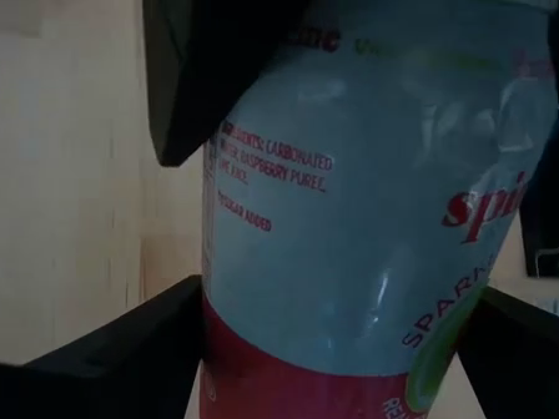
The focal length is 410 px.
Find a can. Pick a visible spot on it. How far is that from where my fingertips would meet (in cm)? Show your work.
Where the fingertips would meet: pixel (338, 297), depth ≈ 11.0 cm
Can: pixel (374, 149), depth ≈ 5.6 cm
Ahead = object depth − fingertip depth = 5.6 − 11.0 = -5.4 cm
Right of the fingertips ≈ 0.0 cm
Down from the fingertips ≈ -3.0 cm
Straight-line distance = √(ahead² + right² + down²) = √((-5.4)² + 0.0² + (-3.0)²) = 6.2 cm
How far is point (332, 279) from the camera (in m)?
0.064
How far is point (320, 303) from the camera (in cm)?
6.6
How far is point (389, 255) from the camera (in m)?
0.061
